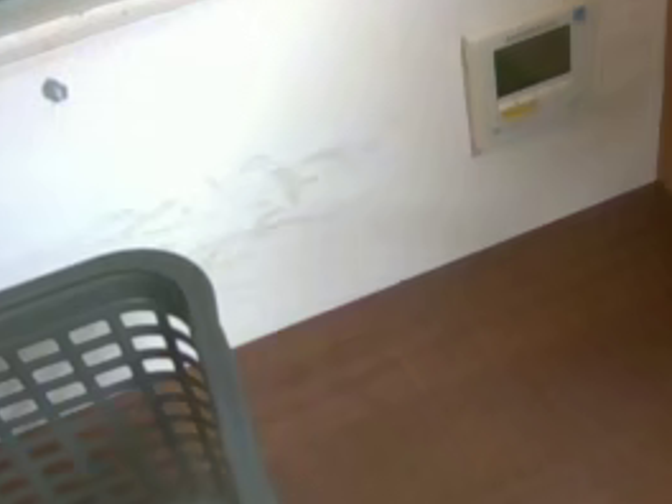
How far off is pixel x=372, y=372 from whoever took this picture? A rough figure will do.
0.81 meters

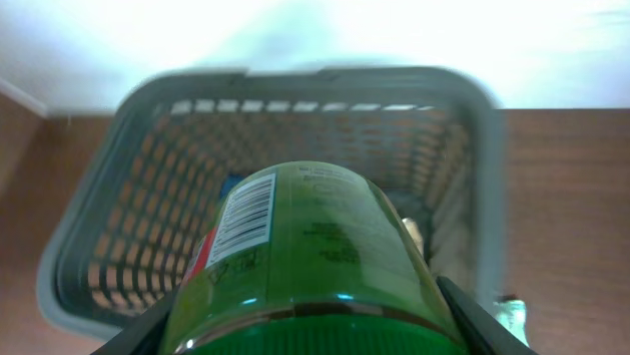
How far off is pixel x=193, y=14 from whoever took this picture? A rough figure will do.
0.51 meters

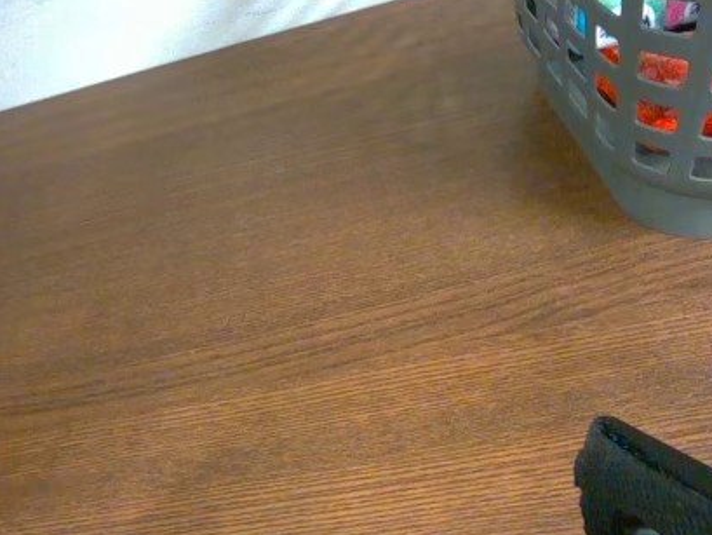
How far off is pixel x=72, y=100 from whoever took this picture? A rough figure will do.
0.57 meters

